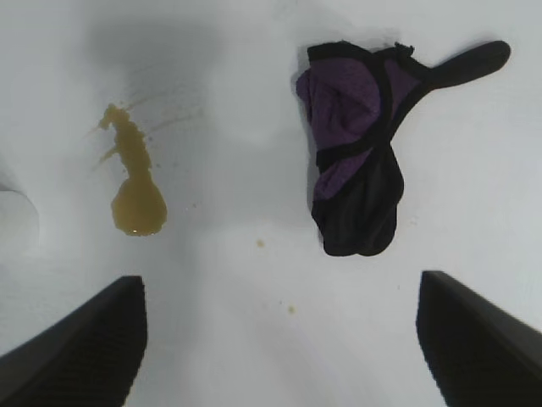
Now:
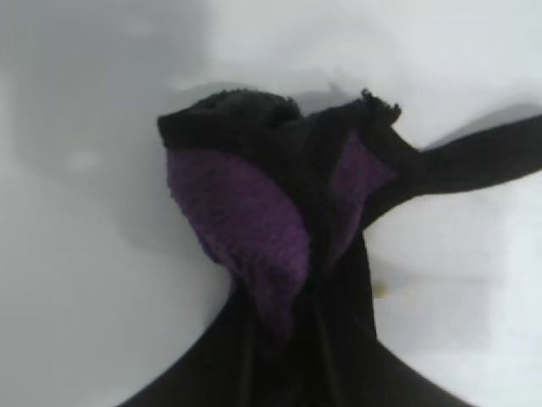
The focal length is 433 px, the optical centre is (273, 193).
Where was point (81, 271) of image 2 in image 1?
[141, 254]
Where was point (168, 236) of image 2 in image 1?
[174, 236]
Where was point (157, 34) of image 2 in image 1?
[160, 152]
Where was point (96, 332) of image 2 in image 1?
[150, 281]
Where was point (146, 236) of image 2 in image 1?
[165, 236]
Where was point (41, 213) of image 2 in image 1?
[123, 231]
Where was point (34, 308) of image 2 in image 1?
[124, 272]
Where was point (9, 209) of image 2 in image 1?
[110, 231]
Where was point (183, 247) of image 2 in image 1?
[180, 240]
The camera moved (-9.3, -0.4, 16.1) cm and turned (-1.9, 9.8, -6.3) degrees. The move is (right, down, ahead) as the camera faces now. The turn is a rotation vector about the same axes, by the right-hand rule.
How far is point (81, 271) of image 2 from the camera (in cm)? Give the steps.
Match in image 1: (141, 254)
Lens distortion: small
Without the rotation = (141, 254) rotated by (1.9, -9.8, 6.3) degrees = (50, 223)
Shift in y = 223 - 271 = -48 px
Pixels from centre = 223 - 193 = 30 px
Depth = (focal length * move down - pixels from centre * move ahead) / shift = (433 * (-0.4) - 30 * 16.1) / (-48) = (-173.2 - 483) / (-48) = -656.2 / (-48) = 13.7 cm
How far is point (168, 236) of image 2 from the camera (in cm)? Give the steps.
Match in image 1: (174, 236)
Lens distortion: small
Without the rotation = (174, 236) rotated by (1.9, -9.8, 6.3) degrees = (89, 208)
Shift in x = 89 - 168 = -79 px
Pixels from centre = 89 - 273 = -184 px
Depth = (focal length * move right - pixels from centre * move ahead) / shift = (433 * (-9.3) - (-184) * 16.1) / (-79) = (-4026.9 - (-2962.4)) / (-79) = -1064.5 / (-79) = 13.5 cm
